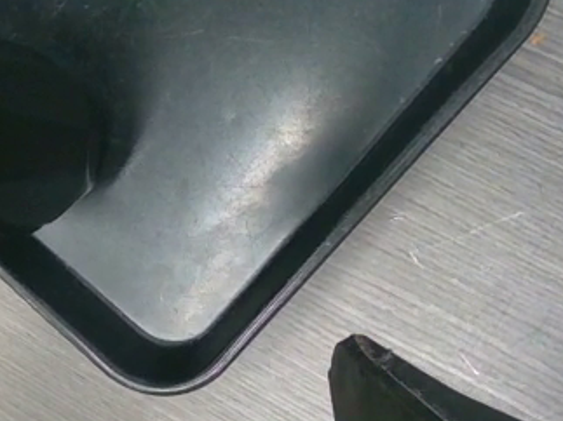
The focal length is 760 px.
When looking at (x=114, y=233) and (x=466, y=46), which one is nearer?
(x=466, y=46)

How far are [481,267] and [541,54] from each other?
0.269 ft

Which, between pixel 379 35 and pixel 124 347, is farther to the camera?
pixel 124 347

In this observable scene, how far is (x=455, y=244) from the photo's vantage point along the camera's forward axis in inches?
12.26

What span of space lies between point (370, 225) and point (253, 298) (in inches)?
2.21

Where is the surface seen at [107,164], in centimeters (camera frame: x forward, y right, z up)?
(32.9, -7.8, 2.0)

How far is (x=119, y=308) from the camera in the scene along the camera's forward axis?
337mm

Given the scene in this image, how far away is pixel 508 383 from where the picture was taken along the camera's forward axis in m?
0.32

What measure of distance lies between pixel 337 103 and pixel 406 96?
2.7cm

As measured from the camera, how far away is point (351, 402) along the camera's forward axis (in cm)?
13.8

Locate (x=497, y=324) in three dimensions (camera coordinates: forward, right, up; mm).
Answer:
(313, 84, -46)

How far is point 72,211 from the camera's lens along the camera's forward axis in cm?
33.4

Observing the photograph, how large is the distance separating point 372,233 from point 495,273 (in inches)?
1.95

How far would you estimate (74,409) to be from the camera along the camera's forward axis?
1.142ft

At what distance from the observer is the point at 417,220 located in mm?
312

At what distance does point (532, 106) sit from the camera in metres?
0.30

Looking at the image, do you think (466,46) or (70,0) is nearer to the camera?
(466,46)

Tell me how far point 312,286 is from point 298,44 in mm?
99

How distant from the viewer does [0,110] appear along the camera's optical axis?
0.23 metres

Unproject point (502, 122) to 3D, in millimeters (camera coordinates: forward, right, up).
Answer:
(303, 81, 32)
